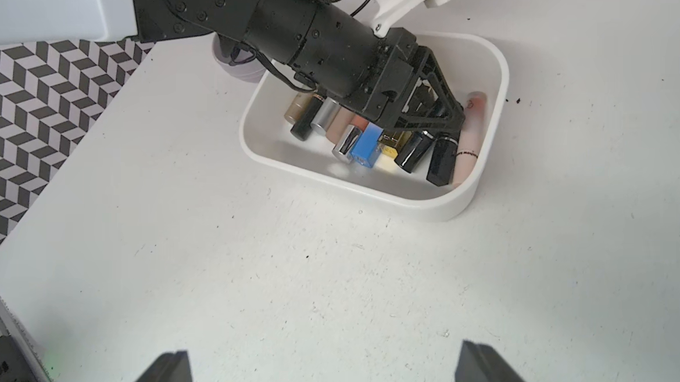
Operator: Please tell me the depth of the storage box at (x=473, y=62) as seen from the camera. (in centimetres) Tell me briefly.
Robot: Depth: 34.8 cm.
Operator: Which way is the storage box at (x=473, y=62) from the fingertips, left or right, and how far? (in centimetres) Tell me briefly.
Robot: 15.2 cm right, roughly.
